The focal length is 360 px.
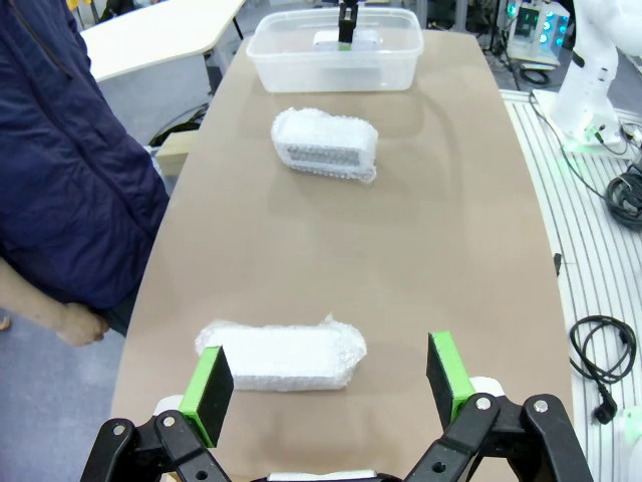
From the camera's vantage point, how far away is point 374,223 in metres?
0.509

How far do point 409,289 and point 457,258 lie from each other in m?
0.083

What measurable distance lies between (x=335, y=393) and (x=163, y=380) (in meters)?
0.223

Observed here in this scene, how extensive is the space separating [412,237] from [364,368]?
191 millimetres

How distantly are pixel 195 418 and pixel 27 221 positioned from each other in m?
0.500

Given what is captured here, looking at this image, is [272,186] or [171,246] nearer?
[171,246]

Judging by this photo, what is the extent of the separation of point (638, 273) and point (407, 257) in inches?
21.49

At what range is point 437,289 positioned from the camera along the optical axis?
0.450 m

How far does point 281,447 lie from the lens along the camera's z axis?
0.370m

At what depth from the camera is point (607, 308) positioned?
52.7cm

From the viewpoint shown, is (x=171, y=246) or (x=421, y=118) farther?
(x=421, y=118)

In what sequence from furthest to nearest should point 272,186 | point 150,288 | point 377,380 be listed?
point 272,186 → point 150,288 → point 377,380

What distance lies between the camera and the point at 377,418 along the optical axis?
37.9 cm

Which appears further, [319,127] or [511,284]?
[319,127]

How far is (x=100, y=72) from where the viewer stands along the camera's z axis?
0.910 meters

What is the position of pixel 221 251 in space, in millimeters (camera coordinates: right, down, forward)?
(-147, 7, 509)

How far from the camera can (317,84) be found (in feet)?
2.143

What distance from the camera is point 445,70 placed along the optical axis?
0.686 meters

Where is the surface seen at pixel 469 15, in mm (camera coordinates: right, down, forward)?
(1113, -1759, 2226)

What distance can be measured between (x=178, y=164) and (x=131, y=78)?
159.8cm

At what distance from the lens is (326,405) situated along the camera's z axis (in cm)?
39.2

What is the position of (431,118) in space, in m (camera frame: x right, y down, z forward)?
(0.195, -0.230, 0.609)

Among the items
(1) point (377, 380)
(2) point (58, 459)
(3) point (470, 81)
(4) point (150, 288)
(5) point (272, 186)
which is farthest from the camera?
(2) point (58, 459)
